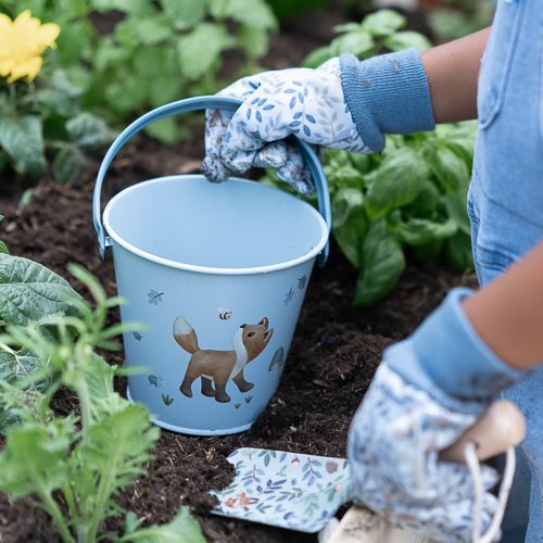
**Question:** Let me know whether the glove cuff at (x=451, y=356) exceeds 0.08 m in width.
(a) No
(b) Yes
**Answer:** a

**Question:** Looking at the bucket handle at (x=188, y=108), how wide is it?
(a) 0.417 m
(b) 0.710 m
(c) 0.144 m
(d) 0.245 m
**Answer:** c

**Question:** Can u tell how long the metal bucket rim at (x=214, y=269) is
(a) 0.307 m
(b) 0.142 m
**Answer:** b

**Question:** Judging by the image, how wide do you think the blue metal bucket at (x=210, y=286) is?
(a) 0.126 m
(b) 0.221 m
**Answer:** a

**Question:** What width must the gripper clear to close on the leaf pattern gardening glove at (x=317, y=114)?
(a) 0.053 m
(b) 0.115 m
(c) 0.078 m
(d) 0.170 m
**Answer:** c

